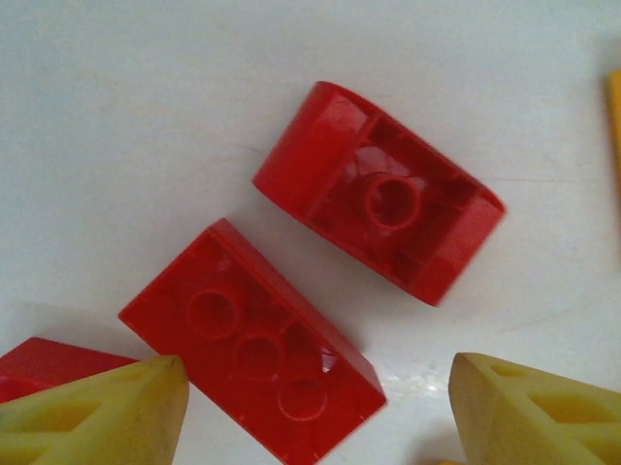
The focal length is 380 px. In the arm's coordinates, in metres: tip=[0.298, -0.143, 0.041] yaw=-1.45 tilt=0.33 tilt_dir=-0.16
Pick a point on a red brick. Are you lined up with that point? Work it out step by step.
Red brick: pixel (257, 355)
Spot straight below the gripper: (316, 370)
Gap right in the picture ≈ -0.015 m
Gap up in the picture ≈ 0.005 m
Picture right, in the arm's axes = (cos(yaw), sin(yaw)) = (cos(-1.45), sin(-1.45)) = (0.121, -0.993)
Picture up, in the arm's axes = (-sin(yaw), cos(yaw)) = (0.993, 0.121)
Move = gap right × picture right + gap up × picture up = -0.015 × (0.121, -0.993) + 0.005 × (0.993, 0.121) = (0.003, 0.015) m
Goal = tip + move = (0.298, -0.143) + (0.003, 0.015) = (0.301, -0.128) m
Distance to move = √(0.003² + 0.015²) = 0.015 m
Lined up (within 0.02 m)? 0.015 < 0.02, so yes
